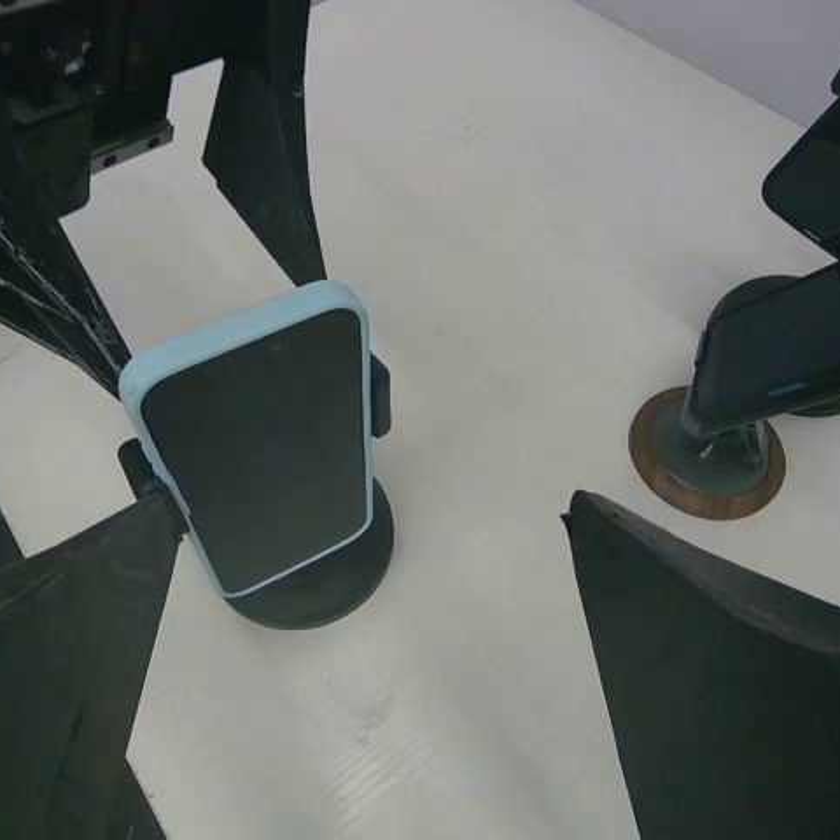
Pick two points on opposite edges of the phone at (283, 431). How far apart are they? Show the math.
Real size ≈ 7.1 cm
Opposite edges: (168, 485), (368, 393)
Apparent size = √((368 − 168)² + (485 − 393)²) = 220 px
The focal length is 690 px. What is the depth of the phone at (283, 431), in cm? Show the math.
Distance = focal length × real size ÷ apparent size = 690 × 7.1 ÷ 220 = 22.3 cm
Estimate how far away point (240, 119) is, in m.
0.246
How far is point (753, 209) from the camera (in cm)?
54.3
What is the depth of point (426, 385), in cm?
46.1
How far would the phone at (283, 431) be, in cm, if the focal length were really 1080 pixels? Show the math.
Distance = focal length × real size ÷ apparent size = 1080 × 7.1 ÷ 220 = 34.9 cm
